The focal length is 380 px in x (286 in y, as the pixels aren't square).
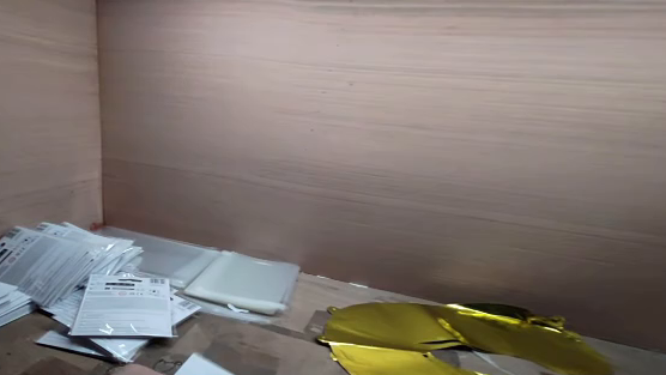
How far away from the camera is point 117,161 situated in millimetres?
678

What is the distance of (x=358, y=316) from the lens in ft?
1.854

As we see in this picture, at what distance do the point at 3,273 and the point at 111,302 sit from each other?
0.567ft

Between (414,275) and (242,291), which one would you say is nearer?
(242,291)

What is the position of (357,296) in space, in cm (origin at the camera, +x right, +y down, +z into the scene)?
(4.6, 24.2, 63.8)

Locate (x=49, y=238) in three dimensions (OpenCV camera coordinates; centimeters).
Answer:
(-40.0, 8.5, 45.4)

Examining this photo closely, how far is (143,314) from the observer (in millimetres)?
407

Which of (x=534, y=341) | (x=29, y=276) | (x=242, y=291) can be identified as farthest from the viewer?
(x=534, y=341)

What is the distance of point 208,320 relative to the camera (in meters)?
0.458

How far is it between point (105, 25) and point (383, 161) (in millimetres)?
515

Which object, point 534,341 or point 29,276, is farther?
point 534,341

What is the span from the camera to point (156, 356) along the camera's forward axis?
358 mm

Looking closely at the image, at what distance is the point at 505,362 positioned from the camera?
1.737 feet

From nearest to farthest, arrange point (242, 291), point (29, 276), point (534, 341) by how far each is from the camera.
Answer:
point (29, 276) < point (242, 291) < point (534, 341)

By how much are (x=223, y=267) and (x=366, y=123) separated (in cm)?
37.4

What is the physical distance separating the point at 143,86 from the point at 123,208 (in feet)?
0.991

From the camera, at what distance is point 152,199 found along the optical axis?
688 millimetres

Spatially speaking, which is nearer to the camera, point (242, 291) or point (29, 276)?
point (29, 276)

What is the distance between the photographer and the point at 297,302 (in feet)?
1.867

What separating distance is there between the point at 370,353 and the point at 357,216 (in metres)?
0.286

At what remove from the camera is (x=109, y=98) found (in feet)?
2.087

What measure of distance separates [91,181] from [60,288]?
1.087ft

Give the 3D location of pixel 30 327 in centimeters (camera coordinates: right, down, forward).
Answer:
(-36.3, 21.7, 35.0)
